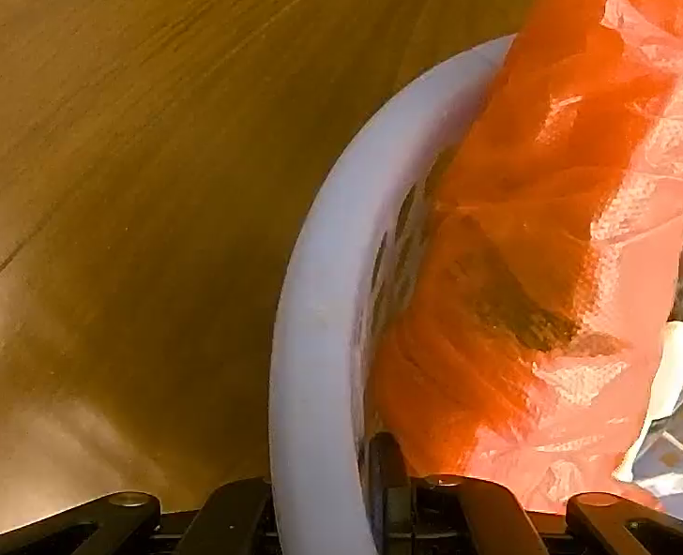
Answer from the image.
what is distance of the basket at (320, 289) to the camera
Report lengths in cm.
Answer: 10.1
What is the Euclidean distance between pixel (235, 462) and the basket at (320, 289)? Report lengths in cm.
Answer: 16.8
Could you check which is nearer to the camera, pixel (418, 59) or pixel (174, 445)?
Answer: pixel (174, 445)
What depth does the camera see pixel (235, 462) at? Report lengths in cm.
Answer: 25.1
